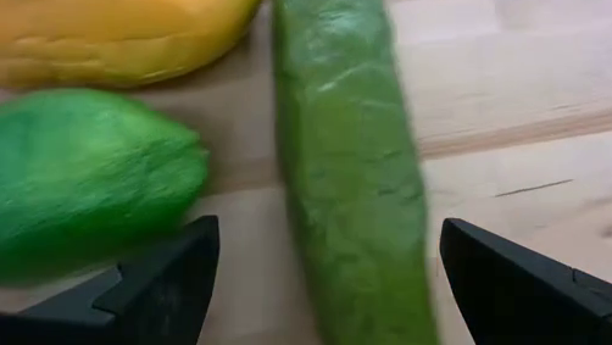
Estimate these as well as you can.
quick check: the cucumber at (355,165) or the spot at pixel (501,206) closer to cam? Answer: That's the cucumber at (355,165).
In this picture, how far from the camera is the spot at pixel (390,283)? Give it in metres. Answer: 0.098 m or so.
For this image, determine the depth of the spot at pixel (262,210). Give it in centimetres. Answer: About 12.7 cm.
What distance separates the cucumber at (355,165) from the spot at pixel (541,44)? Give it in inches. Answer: About 3.9 in apart.
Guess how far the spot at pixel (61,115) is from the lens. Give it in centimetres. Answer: Roughly 8.9 cm.
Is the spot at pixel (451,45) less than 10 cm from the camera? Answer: Nope.
